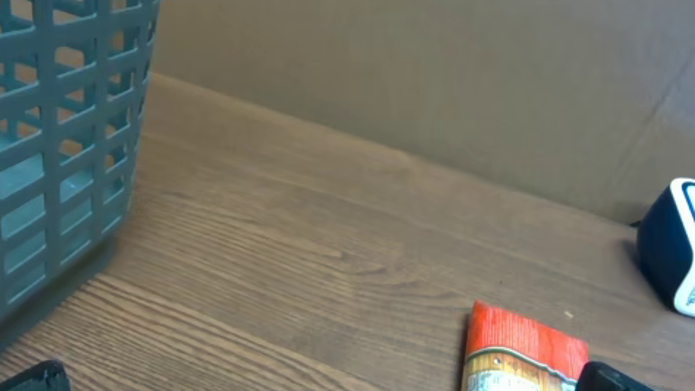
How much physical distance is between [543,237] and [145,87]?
1.372ft

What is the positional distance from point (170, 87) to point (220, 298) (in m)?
0.40

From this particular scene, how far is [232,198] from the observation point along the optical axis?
441mm

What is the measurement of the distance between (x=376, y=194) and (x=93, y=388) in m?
0.33

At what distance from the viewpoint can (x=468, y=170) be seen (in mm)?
619

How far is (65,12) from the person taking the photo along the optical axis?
22.2cm

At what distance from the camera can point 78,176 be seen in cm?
25.6

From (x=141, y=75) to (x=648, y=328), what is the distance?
1.478 feet

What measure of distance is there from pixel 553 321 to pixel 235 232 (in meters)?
0.28

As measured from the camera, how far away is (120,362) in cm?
26.6

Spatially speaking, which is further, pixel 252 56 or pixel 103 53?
pixel 252 56

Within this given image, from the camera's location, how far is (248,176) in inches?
18.96

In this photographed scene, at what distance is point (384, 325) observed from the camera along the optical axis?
1.142 ft

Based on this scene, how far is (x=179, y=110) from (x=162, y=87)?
0.253ft

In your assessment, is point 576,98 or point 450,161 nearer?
point 576,98

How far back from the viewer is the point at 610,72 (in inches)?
20.97

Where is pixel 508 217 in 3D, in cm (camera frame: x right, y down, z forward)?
(17.7, 2.5, 54.0)

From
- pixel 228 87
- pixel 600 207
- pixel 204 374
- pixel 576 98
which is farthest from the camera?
pixel 228 87

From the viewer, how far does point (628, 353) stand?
0.39 m

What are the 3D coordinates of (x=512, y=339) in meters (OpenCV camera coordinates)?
(0.109, 0.096, 0.319)

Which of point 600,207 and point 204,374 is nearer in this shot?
point 204,374

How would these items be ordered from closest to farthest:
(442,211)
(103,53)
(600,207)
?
1. (103,53)
2. (442,211)
3. (600,207)

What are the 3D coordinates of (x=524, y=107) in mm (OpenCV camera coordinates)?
(202, -101, 569)
